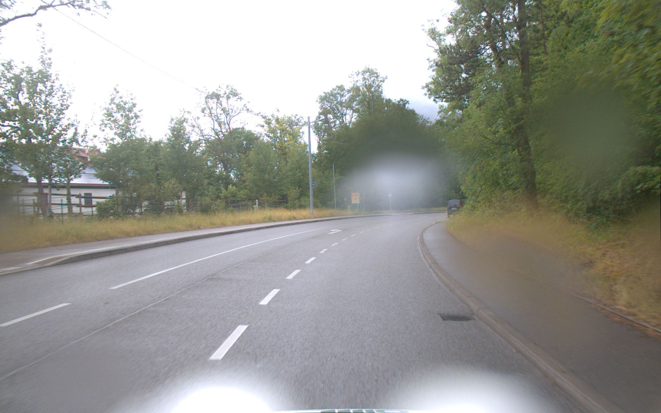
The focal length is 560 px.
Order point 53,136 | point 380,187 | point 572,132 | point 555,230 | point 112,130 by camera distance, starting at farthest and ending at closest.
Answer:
point 380,187
point 112,130
point 53,136
point 555,230
point 572,132

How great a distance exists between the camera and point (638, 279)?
7097 mm

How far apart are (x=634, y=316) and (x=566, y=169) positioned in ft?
19.1

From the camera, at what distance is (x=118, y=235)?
22808 mm

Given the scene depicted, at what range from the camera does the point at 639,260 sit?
307 inches

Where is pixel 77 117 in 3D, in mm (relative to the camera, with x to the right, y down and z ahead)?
(-13385, -4199, 28756)

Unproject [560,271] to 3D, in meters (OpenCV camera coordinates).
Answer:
(3.65, 1.05, 9.03)

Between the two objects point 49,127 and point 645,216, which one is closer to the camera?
point 645,216

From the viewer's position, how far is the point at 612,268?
8140mm

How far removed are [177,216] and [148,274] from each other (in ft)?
74.9

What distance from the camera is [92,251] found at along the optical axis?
15538 mm

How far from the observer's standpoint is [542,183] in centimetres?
1539

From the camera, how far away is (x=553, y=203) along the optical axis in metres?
15.3

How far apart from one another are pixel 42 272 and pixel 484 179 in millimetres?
14436

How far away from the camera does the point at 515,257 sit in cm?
1177

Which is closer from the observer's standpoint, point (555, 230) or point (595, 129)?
point (595, 129)

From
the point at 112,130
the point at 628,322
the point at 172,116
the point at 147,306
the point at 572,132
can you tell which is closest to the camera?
the point at 628,322

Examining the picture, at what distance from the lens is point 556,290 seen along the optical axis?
8356 millimetres

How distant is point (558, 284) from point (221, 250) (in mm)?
10982

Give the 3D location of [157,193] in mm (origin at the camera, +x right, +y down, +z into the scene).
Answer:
(-12104, -618, 37608)

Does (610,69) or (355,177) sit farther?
(355,177)

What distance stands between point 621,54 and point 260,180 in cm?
5279

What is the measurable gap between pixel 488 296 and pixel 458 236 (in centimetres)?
1213
